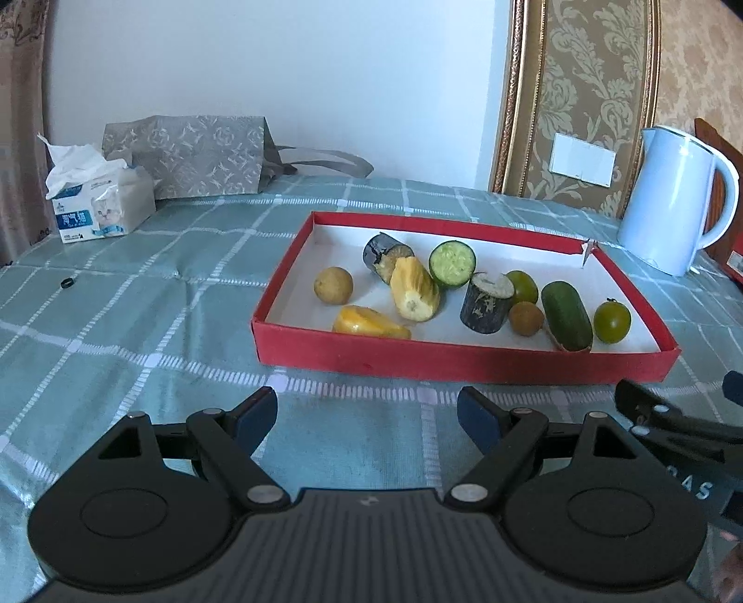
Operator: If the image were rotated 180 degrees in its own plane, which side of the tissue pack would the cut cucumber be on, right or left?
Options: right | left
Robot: left
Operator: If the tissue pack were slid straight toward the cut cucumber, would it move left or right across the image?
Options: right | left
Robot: right
